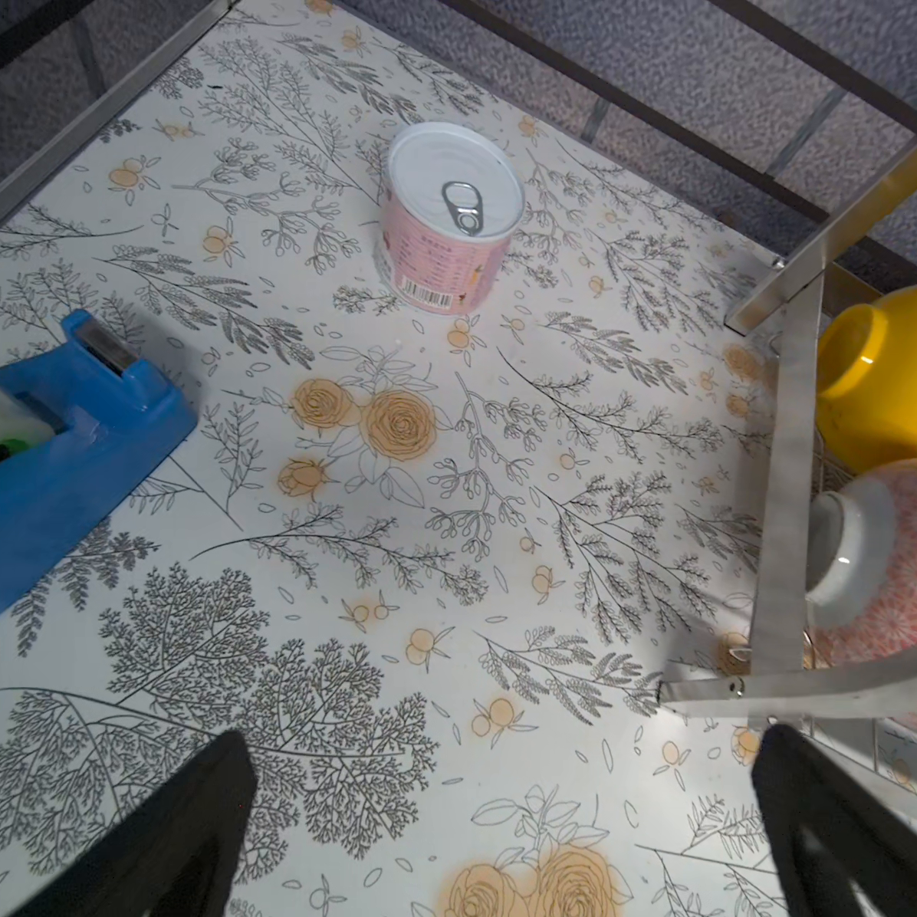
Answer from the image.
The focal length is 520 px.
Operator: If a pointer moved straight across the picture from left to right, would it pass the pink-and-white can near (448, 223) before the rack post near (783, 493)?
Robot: yes
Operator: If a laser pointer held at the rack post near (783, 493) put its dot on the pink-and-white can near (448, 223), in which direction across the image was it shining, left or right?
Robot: left
